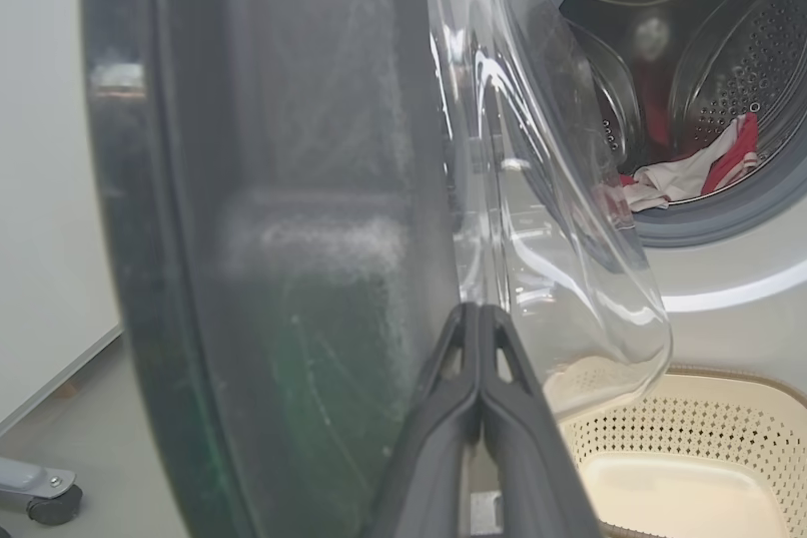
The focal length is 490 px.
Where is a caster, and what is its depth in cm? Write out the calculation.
Position in the image: (50, 512)
Opposite edges: (29, 517), (80, 500)
Size in pixels = √((80 - 29)² + (517 - 500)²) = 54 px
Real size ≈ 6.4 cm
Depth = focal length × real size / size in pixels = 490 × 6.4 / 54 = 58.1 cm
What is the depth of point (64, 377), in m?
0.809
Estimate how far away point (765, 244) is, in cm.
49.2
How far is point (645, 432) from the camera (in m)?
0.592
